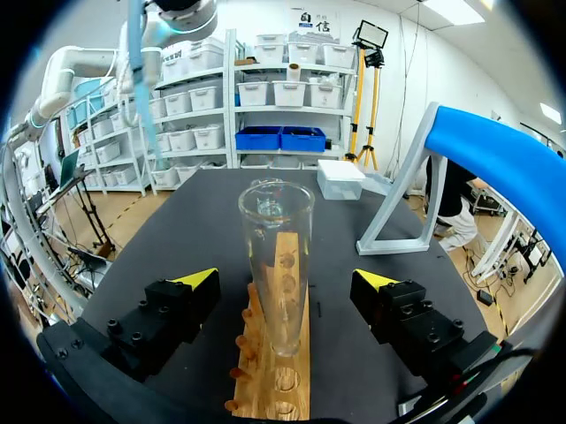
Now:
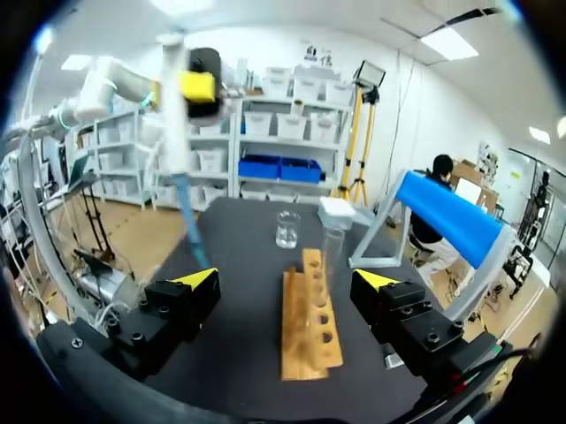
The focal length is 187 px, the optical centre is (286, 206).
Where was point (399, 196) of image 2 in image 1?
[429, 143]
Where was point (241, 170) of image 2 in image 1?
[239, 144]
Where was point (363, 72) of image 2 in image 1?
[363, 32]
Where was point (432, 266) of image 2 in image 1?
[449, 242]
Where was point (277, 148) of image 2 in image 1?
[277, 119]
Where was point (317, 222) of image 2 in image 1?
[317, 191]
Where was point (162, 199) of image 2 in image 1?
[161, 182]
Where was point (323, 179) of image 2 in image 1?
[328, 148]
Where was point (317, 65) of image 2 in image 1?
[313, 31]
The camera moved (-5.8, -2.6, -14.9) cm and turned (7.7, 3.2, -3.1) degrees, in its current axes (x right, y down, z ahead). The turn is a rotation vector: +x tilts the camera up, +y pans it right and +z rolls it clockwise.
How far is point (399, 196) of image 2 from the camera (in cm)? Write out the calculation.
In image 1: (429, 143)
Lens distortion: too large to triangulate
Estimated depth ≈ 35.3 cm
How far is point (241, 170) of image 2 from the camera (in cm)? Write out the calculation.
In image 1: (239, 144)
Lens distortion: small
With the camera's turn undone = (239, 144) rotated by (-7.7, -3.2, 3.1) degrees = (232, 168)
Parallax in x = 232 - 241 = -9 px, too small to triangulate
Estimated depth ≈ 186.4 cm
